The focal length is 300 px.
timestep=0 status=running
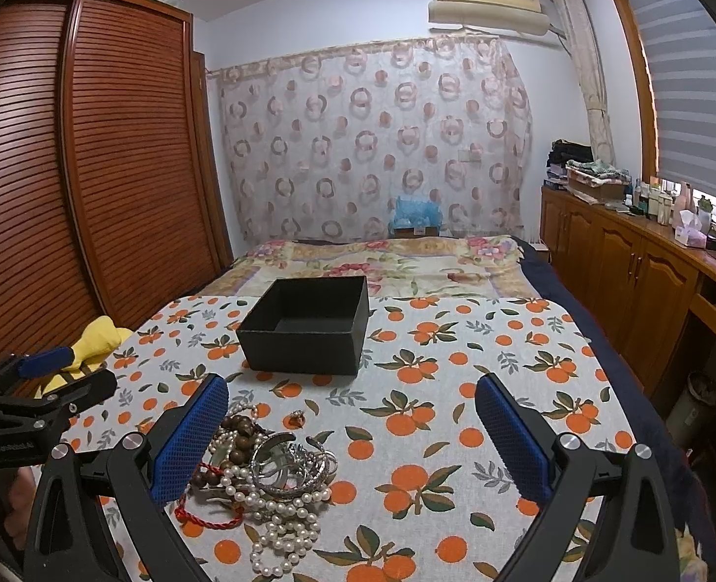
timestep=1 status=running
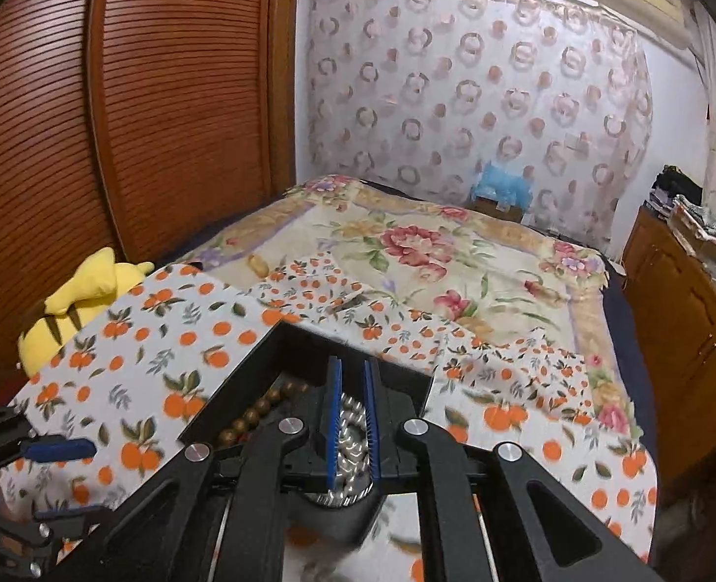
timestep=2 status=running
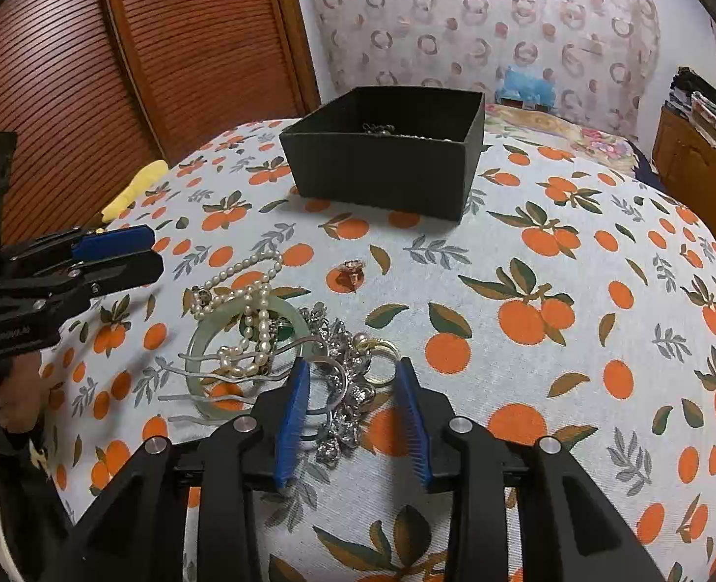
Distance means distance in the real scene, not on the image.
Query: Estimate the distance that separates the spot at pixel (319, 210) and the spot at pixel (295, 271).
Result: 0.2 feet.
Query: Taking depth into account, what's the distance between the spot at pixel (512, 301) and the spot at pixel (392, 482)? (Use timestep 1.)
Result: 2.8 feet.
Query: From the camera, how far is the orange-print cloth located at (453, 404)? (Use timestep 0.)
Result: 0.9 feet.
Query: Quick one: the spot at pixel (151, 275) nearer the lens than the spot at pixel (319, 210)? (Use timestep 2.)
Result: Yes.
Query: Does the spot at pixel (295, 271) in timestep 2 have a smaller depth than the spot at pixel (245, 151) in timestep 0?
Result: Yes.
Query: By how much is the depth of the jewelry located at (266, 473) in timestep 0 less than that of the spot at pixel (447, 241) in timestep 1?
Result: 2.8 feet.
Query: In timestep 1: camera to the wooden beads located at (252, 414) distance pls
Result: 0.7 feet.
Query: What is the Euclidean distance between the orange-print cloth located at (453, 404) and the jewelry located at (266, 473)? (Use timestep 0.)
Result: 0.6 feet.
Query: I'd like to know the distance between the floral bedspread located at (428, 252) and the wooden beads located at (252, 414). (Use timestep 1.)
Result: 2.9 feet.
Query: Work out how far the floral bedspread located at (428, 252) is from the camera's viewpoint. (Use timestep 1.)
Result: 3.3 feet.
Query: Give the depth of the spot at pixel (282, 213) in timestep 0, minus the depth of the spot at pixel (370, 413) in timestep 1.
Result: 7.2 feet.
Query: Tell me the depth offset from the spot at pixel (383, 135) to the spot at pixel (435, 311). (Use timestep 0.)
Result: -5.0 feet.
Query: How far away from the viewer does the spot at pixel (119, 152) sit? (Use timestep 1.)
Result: 1.9 feet.
